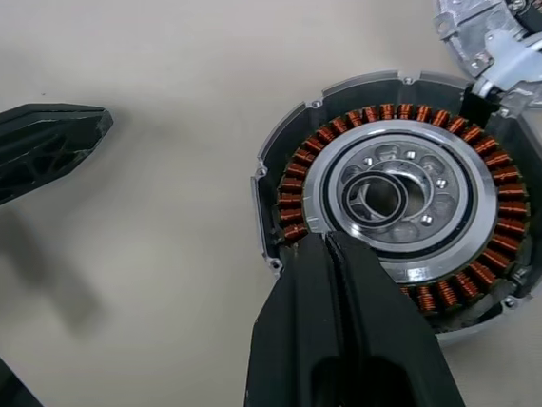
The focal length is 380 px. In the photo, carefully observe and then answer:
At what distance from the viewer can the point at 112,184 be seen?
181 mm

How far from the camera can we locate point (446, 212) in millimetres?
111

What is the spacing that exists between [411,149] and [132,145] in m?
0.134

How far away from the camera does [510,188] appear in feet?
0.368

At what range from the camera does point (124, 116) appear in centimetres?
20.0

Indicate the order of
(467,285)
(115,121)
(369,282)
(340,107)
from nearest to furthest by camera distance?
1. (369,282)
2. (467,285)
3. (340,107)
4. (115,121)

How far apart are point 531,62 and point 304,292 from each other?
0.104 metres

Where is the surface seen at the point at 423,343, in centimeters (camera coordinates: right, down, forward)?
(2.5, 2.3, 6.0)

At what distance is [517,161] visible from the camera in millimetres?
116

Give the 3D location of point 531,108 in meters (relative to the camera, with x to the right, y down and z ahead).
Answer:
(0.084, -0.030, 0.117)

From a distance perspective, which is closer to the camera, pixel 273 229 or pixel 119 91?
pixel 273 229

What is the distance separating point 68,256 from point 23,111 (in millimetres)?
63

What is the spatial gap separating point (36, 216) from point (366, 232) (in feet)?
0.521

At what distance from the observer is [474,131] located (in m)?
0.124

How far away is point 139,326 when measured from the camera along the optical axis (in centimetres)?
14.4

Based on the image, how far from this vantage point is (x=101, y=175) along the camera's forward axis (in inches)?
7.31

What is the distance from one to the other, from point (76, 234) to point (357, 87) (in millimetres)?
138

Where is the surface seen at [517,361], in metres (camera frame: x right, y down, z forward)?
(0.075, 0.048, 0.110)

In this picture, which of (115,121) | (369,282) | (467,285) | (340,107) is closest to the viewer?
(369,282)

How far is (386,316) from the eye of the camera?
6.4cm

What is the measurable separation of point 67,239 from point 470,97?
0.176 metres

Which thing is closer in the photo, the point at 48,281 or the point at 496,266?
the point at 496,266

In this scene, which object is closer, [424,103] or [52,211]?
[424,103]
